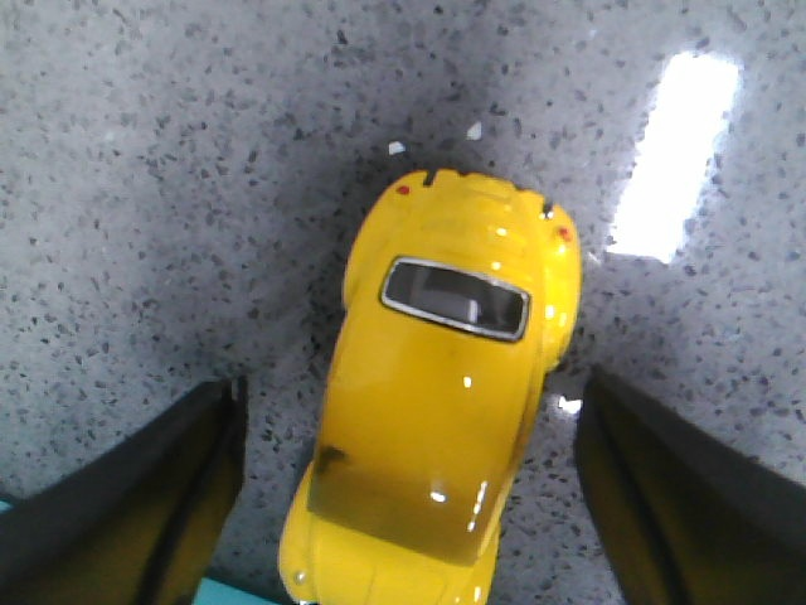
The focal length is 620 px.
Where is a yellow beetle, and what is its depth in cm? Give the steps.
Position in the image: (462, 277)
Edges: (330, 374), (532, 422)
Span in pixels = sqrt((532 - 330)^2 + (422 - 374)^2) = 208 px
Actual span: about 3.8 cm
Depth = focal length * actual span / span in pixels = 620 * 3.8 / 208 = 11.3 cm
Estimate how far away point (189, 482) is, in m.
0.089
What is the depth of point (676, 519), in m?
0.080
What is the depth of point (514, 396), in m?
0.106
